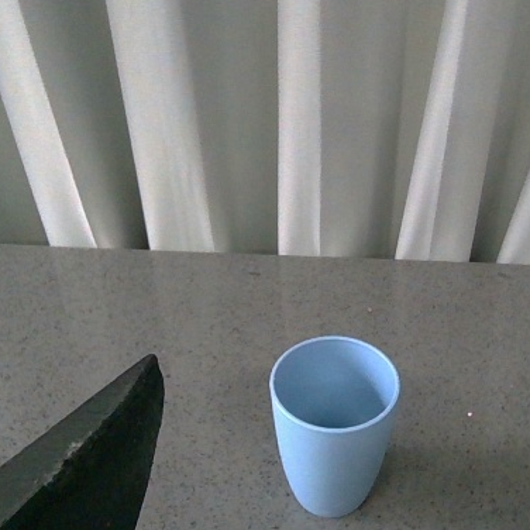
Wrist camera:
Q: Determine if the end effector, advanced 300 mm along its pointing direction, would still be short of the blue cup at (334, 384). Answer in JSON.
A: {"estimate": false}
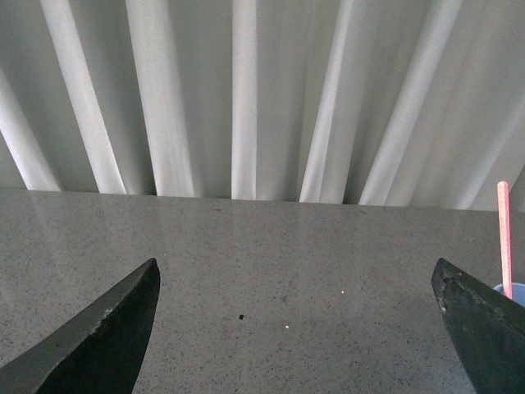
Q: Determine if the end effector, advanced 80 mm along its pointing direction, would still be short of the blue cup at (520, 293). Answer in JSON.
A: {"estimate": true}
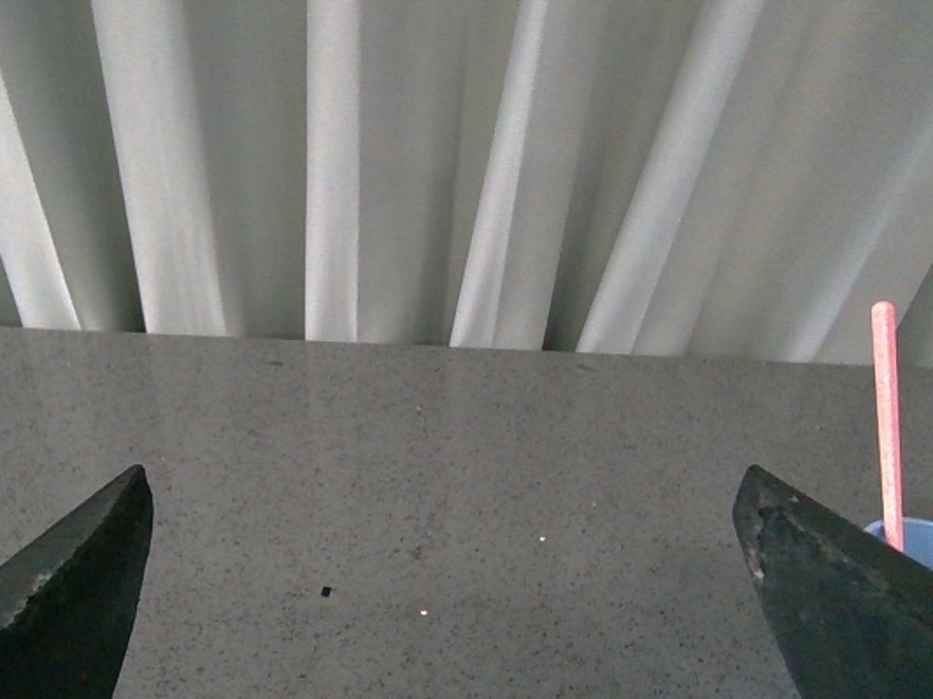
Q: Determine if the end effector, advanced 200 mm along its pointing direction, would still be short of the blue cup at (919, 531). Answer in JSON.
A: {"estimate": false}
